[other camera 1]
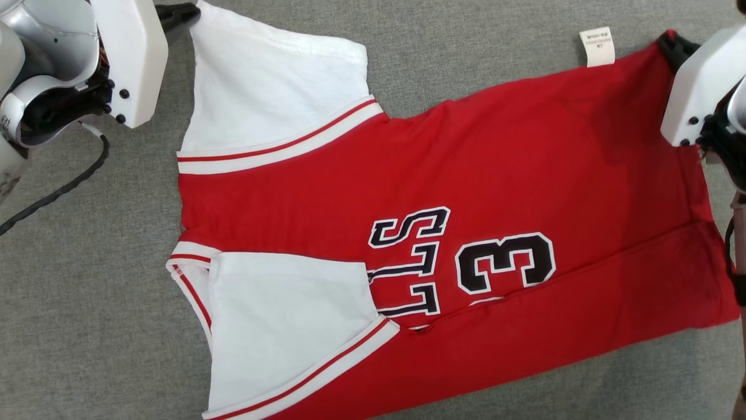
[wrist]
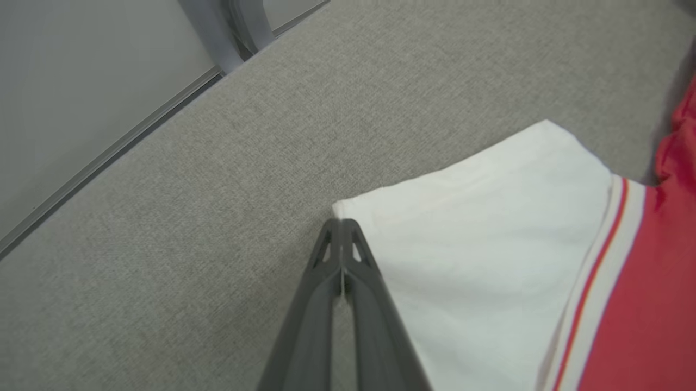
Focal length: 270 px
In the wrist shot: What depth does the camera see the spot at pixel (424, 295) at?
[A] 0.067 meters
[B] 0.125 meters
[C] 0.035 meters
B
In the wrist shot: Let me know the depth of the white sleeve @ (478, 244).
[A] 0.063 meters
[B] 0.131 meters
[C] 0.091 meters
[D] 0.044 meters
B
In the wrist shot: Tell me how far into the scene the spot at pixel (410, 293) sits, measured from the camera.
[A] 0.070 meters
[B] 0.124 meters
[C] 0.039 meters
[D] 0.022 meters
B
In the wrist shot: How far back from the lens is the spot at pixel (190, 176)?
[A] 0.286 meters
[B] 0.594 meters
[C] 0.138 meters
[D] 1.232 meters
C
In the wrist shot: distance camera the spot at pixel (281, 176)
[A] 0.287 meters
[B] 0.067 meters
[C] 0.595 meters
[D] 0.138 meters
D
